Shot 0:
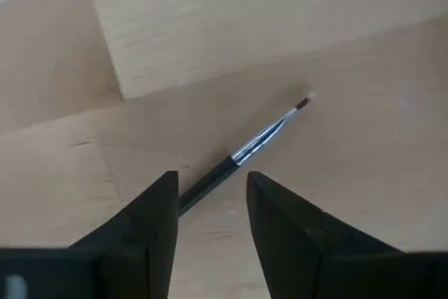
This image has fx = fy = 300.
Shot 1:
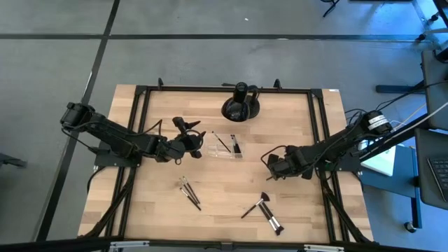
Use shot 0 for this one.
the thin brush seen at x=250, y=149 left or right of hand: Right
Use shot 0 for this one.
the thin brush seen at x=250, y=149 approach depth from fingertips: 1.2 cm
